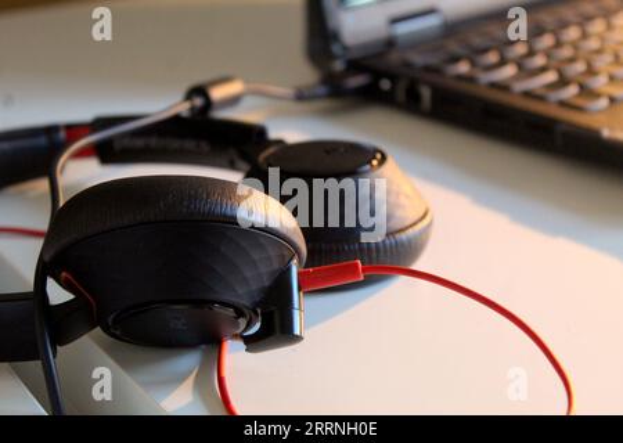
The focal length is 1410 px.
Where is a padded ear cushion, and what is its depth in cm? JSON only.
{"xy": [169, 209], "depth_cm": 39.7}
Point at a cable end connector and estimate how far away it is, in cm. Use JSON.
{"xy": [330, 276], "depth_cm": 43.4}
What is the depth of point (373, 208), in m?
0.469
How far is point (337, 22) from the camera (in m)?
0.655
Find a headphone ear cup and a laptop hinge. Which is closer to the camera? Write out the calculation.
Headphone ear cup: at (172, 256), depth ≈ 40.3 cm
Laptop hinge: at (417, 26), depth ≈ 67.9 cm
Depths: 40.3 < 67.9
Closer: headphone ear cup
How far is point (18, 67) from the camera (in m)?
0.737
